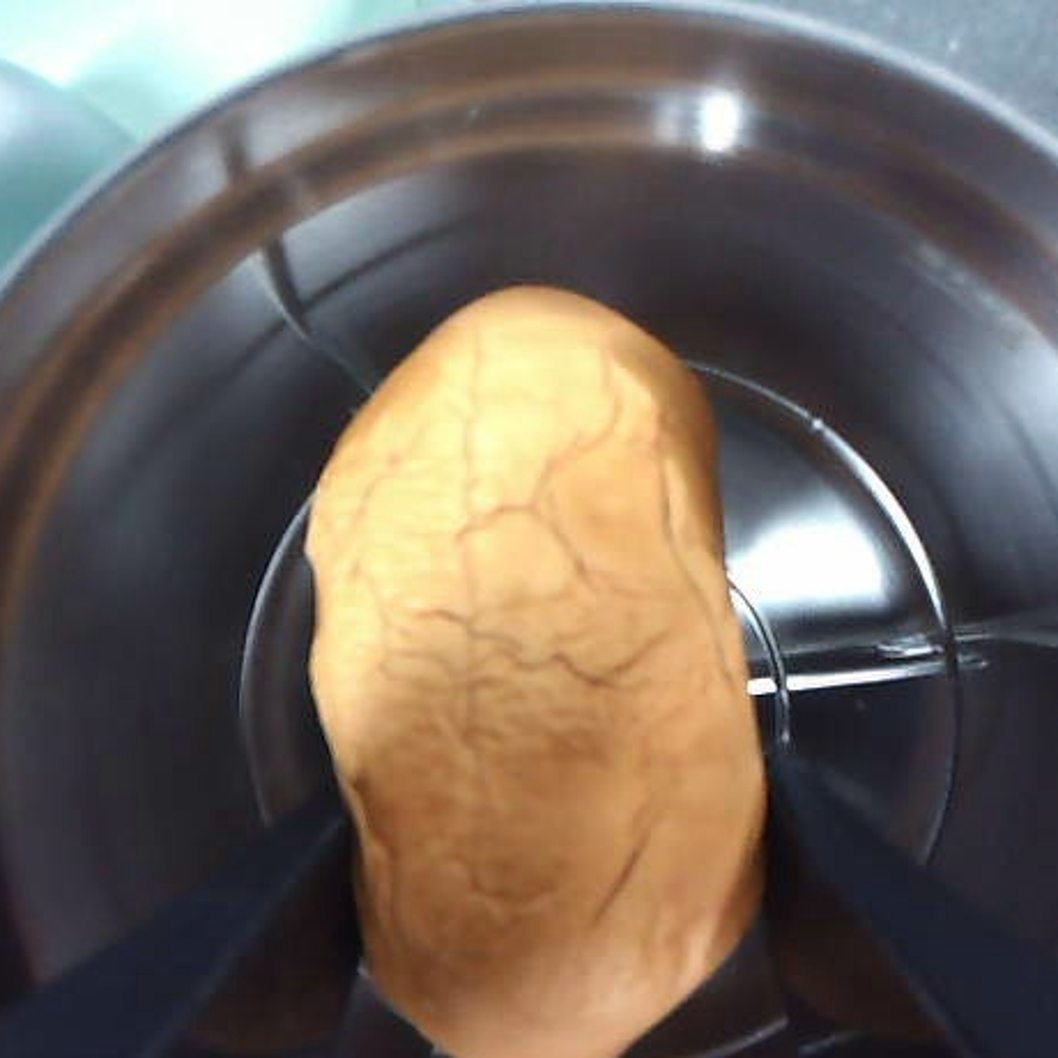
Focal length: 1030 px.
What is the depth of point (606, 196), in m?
0.131
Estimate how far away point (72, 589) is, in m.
0.134
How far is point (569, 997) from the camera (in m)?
0.102
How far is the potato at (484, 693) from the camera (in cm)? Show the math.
Physical span ≈ 4.5 cm
Opposite edges: (320, 719), (743, 654)
Span in pixels = √((743 - 320)² + (719 - 654)²) = 428 px
Depth = focal length × physical span / span in pixels = 1030 × 4.5 / 428 = 10.8 cm
